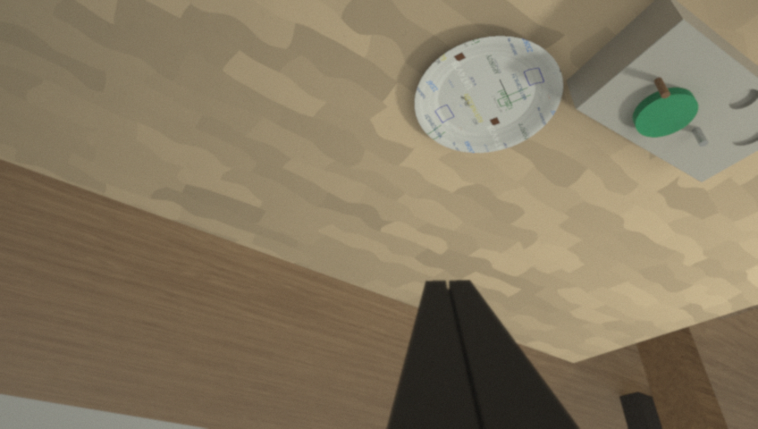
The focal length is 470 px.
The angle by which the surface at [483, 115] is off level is 0 deg.
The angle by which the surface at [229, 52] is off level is 0 deg.
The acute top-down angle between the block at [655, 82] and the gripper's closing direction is 32 deg.
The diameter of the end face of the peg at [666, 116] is 4.7 centimetres.
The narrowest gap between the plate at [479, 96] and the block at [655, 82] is 0.5 centimetres.
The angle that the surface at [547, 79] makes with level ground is 21 deg.
